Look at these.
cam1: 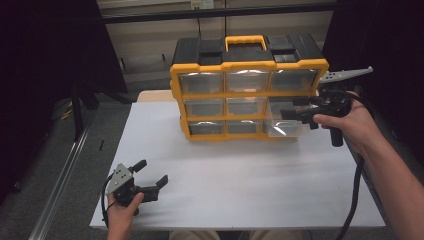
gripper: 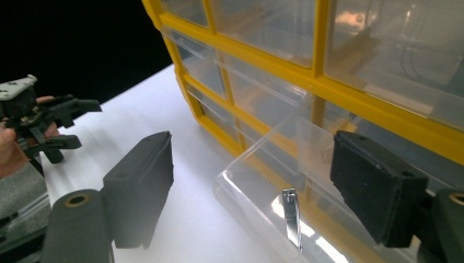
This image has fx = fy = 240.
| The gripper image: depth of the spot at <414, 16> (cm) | 10 |
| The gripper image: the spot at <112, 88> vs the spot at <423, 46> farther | spot at <112, 88> |
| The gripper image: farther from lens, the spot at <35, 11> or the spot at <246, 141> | spot at <35, 11> |
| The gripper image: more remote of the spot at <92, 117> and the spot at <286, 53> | spot at <92, 117> |
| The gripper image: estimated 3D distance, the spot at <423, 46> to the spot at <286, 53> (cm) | 9 |
